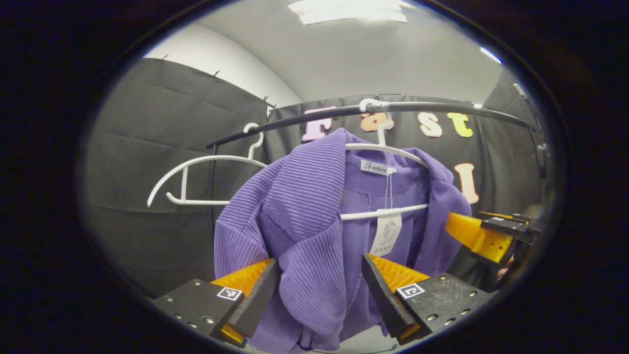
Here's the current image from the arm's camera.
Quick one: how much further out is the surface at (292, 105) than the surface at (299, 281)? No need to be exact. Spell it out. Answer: One hundred seventeen centimetres.
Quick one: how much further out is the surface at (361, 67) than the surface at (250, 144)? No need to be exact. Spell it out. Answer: Sixty-three centimetres.
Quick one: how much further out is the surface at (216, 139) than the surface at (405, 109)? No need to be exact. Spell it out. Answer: Sixty-eight centimetres.
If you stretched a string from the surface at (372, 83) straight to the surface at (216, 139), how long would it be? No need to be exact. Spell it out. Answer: Two hundred sixty-four centimetres.
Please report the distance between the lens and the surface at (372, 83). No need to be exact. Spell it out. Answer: Two hundred fourteen centimetres.
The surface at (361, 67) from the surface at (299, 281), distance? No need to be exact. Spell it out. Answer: Two hundred seventy-seven centimetres.
